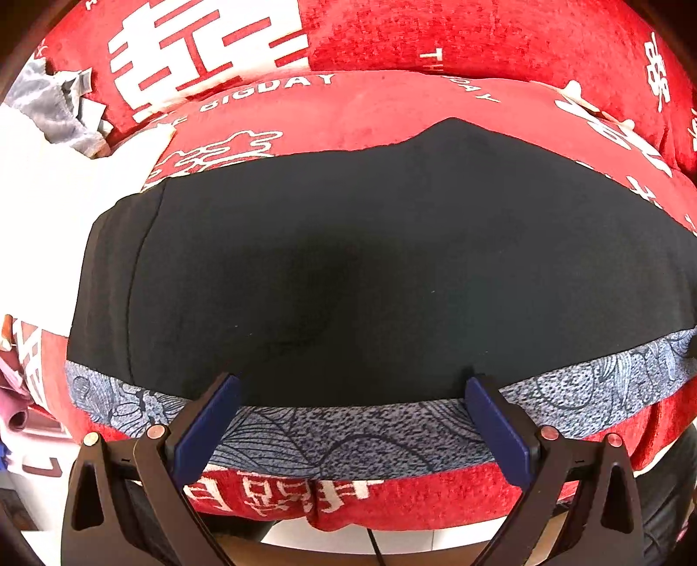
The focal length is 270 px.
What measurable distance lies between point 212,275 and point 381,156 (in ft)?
0.413

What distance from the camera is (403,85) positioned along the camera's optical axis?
0.895ft

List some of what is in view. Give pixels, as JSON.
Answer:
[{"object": "thin black cable", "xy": [375, 546]}]

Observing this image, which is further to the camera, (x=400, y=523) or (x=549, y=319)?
(x=400, y=523)

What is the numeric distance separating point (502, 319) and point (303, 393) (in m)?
0.099

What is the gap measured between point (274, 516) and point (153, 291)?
0.567 ft

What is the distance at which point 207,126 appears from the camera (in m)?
0.250

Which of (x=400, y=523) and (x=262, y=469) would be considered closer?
(x=262, y=469)

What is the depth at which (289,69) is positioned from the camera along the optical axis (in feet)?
0.978

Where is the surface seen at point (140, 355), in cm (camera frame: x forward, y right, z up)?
(11.9, -12.2, -3.4)

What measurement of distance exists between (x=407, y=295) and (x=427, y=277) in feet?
0.045

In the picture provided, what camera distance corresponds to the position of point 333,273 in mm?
130

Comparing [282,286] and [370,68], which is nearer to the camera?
[282,286]

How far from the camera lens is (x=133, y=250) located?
0.137 meters

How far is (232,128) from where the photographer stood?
0.796 ft

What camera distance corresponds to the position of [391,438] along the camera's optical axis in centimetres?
10.0

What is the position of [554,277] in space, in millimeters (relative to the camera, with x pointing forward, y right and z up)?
(115, 111, 11)

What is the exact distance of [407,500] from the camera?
12.4 centimetres
